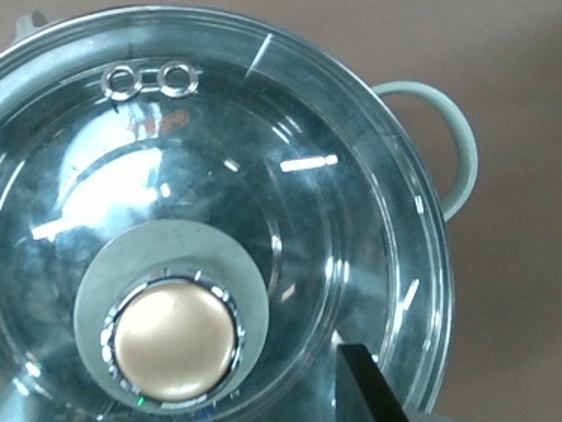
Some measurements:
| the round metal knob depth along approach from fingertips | 0.6 inches |
